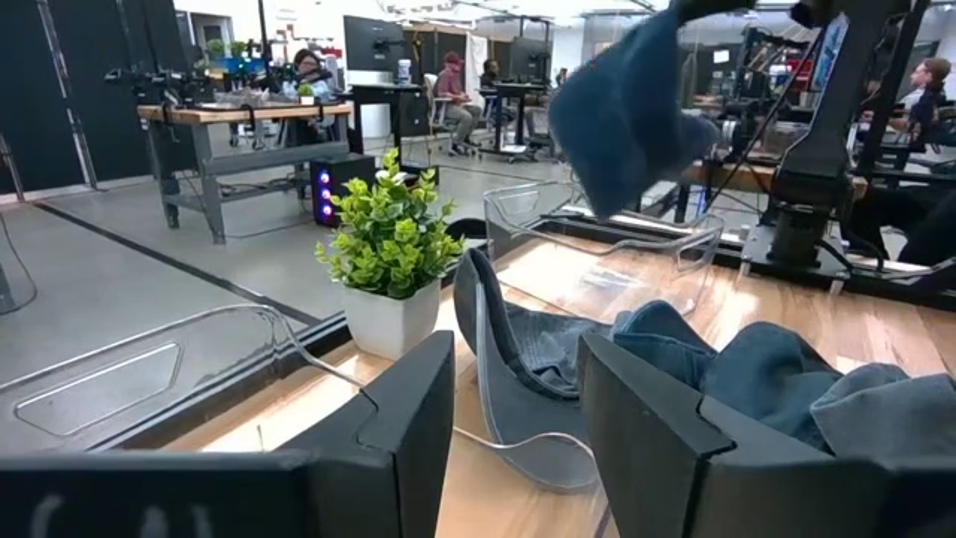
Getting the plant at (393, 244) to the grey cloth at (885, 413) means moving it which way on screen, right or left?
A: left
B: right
B
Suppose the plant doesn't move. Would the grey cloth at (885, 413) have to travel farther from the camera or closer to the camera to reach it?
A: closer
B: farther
B
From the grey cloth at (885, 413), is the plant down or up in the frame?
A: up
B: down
A
